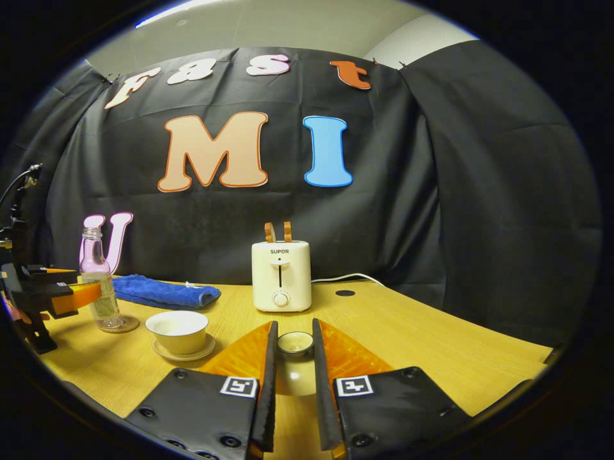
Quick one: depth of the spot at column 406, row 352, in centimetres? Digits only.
23.1
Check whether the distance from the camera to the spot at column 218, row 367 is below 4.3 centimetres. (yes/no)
No.
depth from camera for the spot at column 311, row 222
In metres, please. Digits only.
0.755
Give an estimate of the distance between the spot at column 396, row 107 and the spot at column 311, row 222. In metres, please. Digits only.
0.816
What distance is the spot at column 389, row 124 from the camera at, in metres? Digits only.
0.795
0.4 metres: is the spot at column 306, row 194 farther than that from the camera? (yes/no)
Yes.
